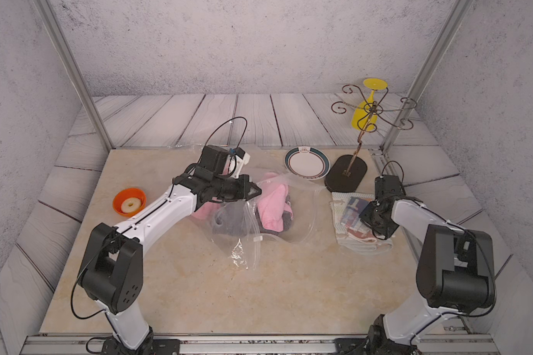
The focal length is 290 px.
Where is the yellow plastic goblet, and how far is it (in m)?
(365, 116), 0.892 m
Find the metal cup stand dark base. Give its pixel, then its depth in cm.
(351, 169), 111.1 cm
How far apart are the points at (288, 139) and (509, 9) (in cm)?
74.2
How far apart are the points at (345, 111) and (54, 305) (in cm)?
103.0
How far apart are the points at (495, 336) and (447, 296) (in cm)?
50.5
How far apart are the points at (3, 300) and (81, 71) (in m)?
0.72
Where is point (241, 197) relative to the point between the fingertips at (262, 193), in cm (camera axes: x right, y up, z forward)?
-6.4, -0.5, -8.6
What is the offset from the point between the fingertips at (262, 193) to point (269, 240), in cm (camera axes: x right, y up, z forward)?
2.4, -14.1, 2.4
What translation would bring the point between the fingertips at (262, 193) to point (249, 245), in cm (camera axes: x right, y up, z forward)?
-3.8, -14.7, -1.4
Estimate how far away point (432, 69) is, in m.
0.96
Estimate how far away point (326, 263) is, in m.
0.92
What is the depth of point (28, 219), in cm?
77.3
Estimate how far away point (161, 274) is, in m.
0.89
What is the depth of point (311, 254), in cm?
93.0
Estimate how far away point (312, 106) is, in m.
1.13
